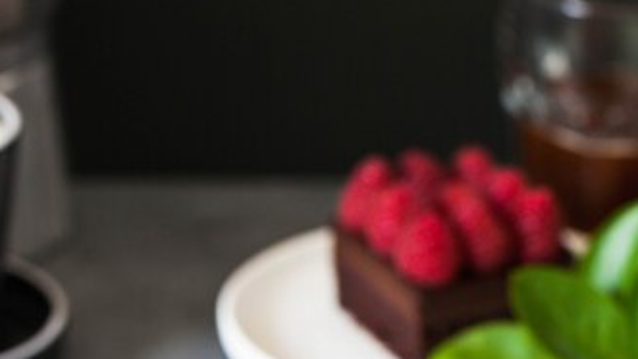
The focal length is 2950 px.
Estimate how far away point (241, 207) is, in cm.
131.2
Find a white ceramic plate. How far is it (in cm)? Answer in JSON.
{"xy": [332, 352], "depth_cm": 113.1}
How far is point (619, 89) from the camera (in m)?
1.239
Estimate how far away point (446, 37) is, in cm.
132.2
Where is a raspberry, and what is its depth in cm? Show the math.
Position in the image: (478, 228)
Edge pixels: (450, 182), (502, 269)
Size in pixels = √((502 - 450)² + (269 - 182)²) = 101 px
Actual size ≈ 3.8 cm
Distance from the camera = focal length × actual size / size in pixels = 2950 × 3.8 / 101 = 111.0 cm
